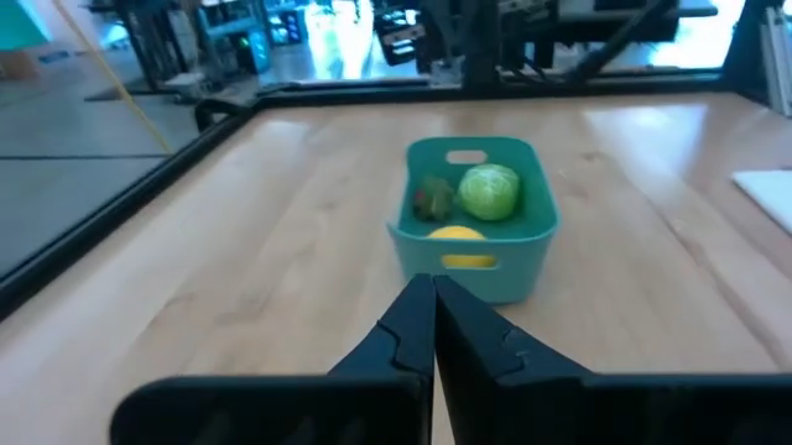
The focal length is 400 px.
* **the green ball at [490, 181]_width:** 4.6 cm
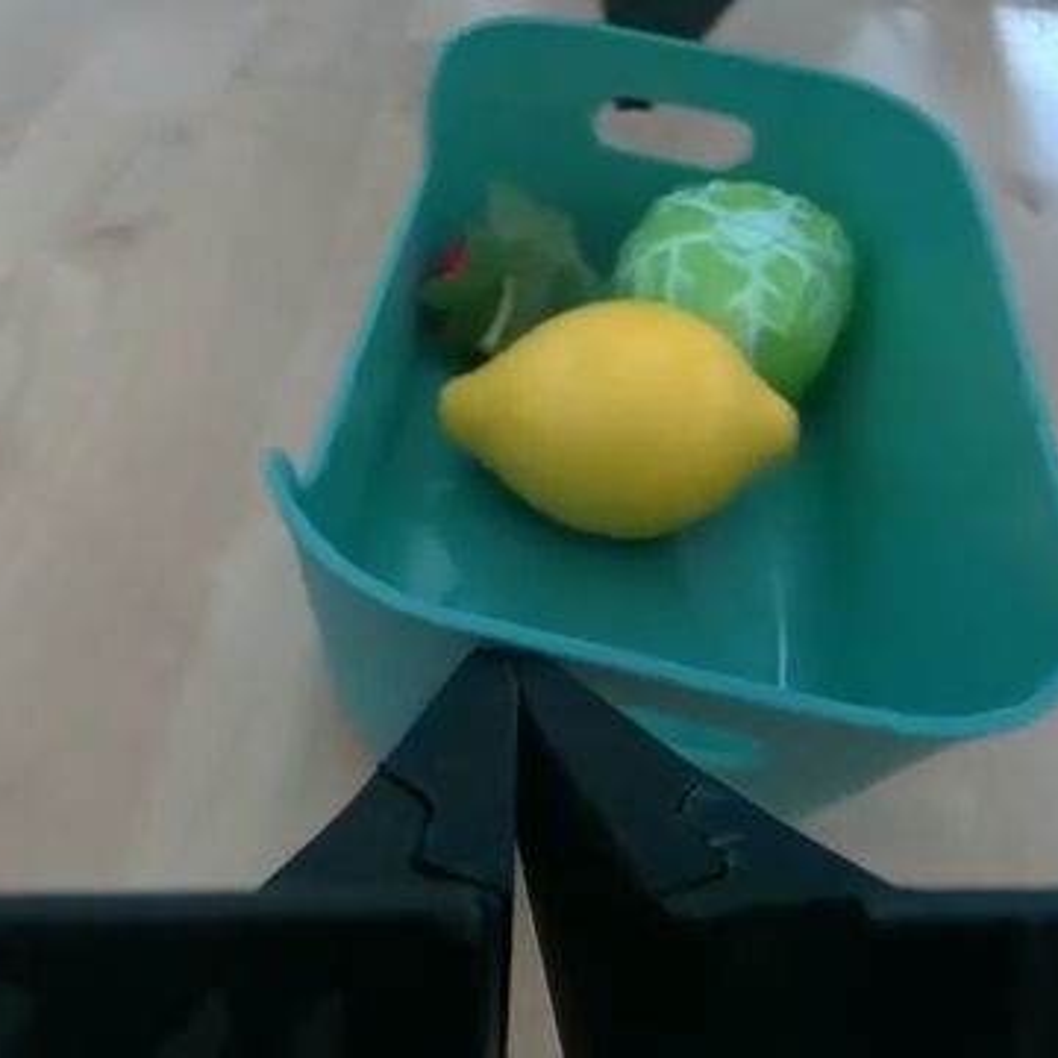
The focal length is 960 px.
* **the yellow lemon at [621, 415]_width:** 4.8 cm
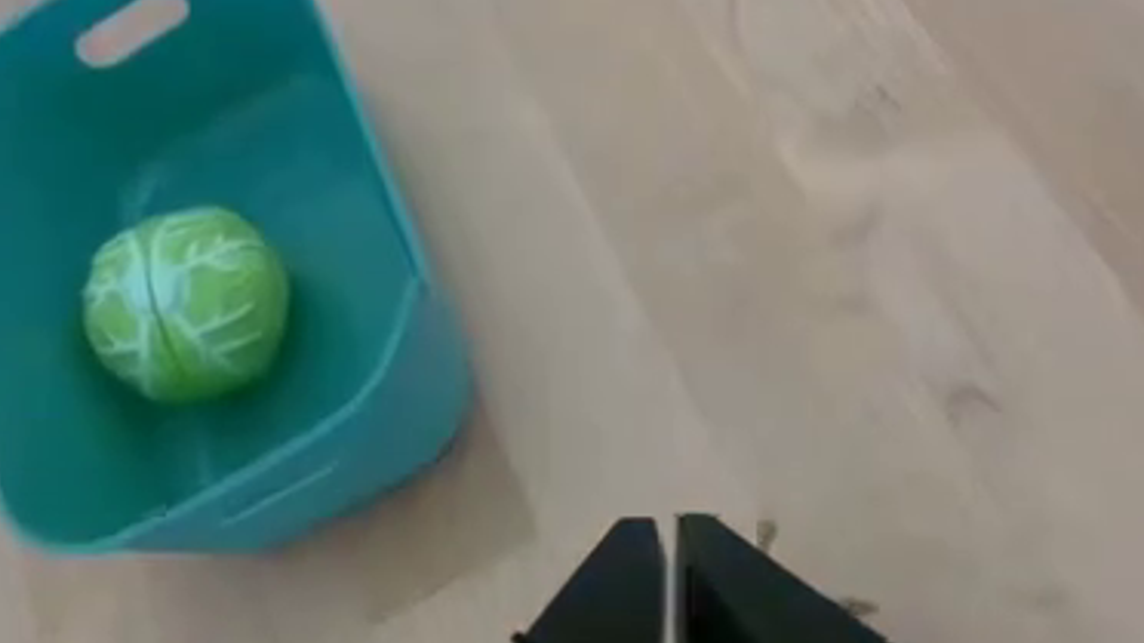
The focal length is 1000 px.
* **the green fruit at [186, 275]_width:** 4.8 cm
